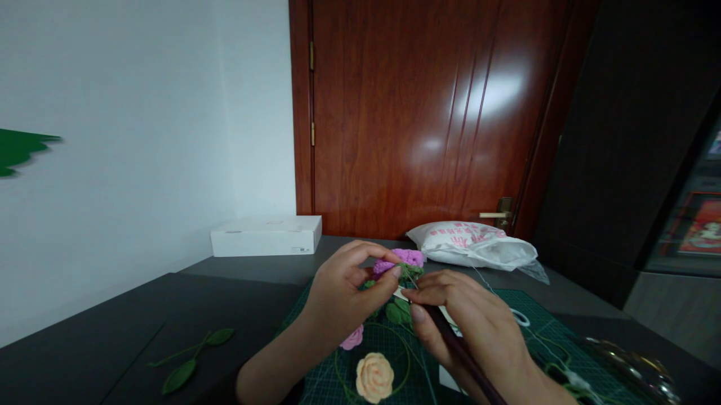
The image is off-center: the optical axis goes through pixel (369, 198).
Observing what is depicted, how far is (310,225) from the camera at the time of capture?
0.719 m

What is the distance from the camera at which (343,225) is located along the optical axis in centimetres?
90.5

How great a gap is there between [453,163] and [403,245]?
575mm

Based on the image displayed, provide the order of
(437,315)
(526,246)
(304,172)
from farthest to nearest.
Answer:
(304,172), (526,246), (437,315)

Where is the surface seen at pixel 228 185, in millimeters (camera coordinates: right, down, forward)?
(-692, -87, 876)

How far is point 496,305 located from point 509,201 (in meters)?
0.815

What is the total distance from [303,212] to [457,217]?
745 mm

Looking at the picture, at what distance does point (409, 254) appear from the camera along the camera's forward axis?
0.678 ft

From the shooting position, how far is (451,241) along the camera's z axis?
1.834 feet

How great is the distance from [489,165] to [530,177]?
0.171 m

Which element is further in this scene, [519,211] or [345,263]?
[519,211]

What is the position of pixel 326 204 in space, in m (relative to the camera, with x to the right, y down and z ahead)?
(-0.215, 0.033, 0.888)

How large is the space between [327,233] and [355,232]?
0.154m

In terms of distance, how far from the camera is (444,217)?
0.833 meters

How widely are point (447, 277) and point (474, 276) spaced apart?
0.602 metres

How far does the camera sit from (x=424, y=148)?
0.769 meters

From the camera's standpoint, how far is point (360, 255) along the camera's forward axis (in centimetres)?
18.3

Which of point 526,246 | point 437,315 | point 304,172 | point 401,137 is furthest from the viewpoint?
point 304,172

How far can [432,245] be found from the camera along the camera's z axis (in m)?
0.538

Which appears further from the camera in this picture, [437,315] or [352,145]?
[352,145]

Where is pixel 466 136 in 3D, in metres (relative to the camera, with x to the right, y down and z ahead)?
(0.405, -0.346, 0.743)

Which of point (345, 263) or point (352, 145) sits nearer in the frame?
point (345, 263)

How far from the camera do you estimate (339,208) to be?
0.882 metres
